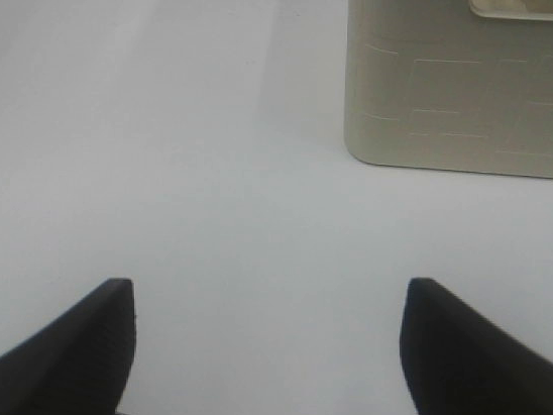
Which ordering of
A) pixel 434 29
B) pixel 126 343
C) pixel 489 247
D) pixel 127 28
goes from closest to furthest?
1. pixel 126 343
2. pixel 434 29
3. pixel 489 247
4. pixel 127 28

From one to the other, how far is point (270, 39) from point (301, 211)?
25.0 cm

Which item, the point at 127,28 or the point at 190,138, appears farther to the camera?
the point at 127,28

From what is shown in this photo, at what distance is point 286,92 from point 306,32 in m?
0.110

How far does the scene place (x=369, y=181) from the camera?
46.4cm

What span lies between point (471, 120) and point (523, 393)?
363 mm

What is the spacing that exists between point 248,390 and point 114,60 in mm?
392

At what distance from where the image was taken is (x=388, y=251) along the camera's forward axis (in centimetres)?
42.1

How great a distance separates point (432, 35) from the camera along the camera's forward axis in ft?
1.110

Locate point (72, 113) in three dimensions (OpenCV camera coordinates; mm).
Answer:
(-207, -95, 507)

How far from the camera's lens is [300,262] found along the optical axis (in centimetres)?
41.3

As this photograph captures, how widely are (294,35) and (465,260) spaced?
332 millimetres

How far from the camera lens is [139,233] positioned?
0.424 m

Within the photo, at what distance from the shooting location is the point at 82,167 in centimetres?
46.6

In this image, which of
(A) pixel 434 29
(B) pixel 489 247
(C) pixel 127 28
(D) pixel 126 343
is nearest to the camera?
(D) pixel 126 343

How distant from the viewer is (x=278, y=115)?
513mm

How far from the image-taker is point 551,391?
7.5cm

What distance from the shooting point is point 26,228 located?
0.424 meters

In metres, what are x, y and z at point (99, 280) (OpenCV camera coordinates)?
(-0.138, 0.057, 0.397)

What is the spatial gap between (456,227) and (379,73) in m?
0.152

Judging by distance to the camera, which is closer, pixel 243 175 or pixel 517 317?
pixel 517 317

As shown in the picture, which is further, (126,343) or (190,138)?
(190,138)

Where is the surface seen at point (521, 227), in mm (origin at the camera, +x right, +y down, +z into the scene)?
(206, 17, 434)
